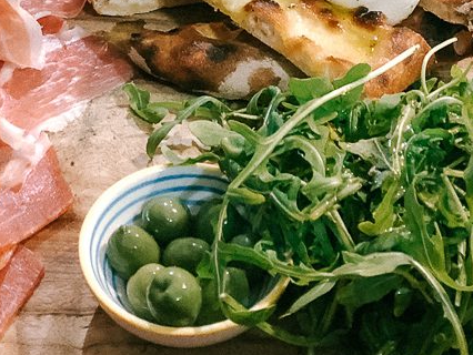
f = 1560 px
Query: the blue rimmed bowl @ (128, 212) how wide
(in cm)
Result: 7.9 cm
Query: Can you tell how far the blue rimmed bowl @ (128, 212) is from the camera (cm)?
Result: 62.1 cm
